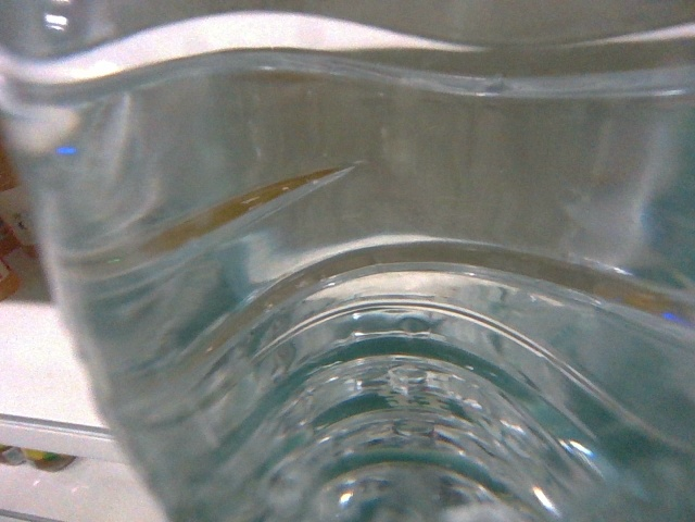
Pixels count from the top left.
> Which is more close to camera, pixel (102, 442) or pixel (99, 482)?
pixel (102, 442)
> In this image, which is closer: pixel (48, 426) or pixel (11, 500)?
pixel (48, 426)
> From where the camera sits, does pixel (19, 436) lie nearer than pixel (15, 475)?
yes
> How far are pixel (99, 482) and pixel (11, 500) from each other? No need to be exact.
roughly 12cm
